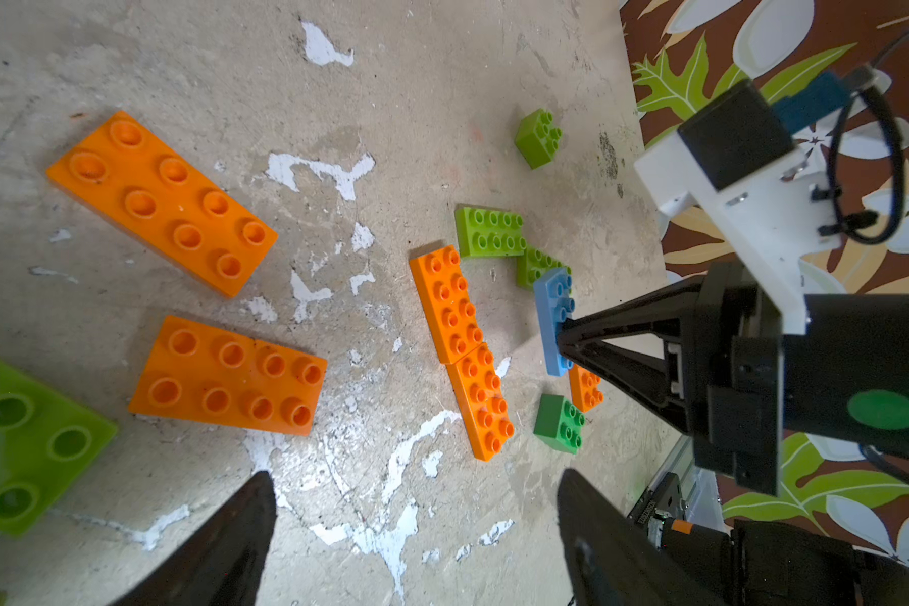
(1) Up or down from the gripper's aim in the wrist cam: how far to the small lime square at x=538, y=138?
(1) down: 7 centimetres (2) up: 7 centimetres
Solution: 2
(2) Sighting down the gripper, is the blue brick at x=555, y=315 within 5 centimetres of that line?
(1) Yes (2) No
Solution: 2
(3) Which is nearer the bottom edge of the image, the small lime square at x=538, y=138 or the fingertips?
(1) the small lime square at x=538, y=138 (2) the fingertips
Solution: 2
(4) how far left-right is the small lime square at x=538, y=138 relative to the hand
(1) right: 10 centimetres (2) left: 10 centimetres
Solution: 1
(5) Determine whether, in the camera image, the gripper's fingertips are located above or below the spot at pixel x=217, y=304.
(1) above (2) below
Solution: 2
